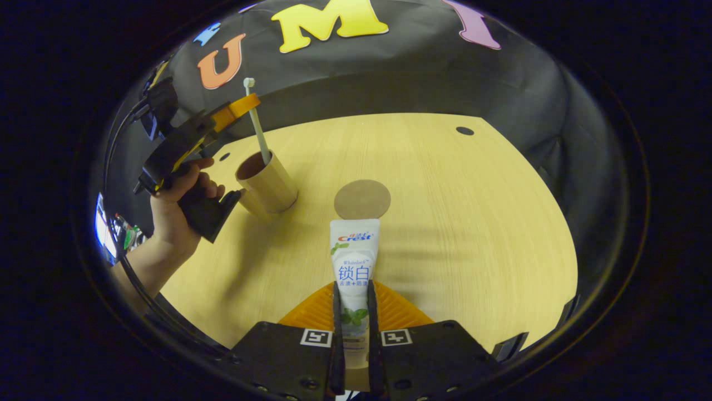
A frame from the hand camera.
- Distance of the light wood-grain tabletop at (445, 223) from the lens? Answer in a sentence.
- From the viewpoint of this photo, the light wood-grain tabletop at (445, 223) is 0.25 metres away.
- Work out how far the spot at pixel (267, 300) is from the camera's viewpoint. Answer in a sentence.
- In camera coordinates, the spot at pixel (267, 300) has a depth of 0.21 metres.
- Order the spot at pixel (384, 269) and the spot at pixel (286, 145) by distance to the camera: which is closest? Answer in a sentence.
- Between the spot at pixel (384, 269) and the spot at pixel (286, 145), the one more in the foreground is the spot at pixel (384, 269).
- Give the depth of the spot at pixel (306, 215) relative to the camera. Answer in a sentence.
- The estimated depth of the spot at pixel (306, 215) from the camera is 0.30 metres.
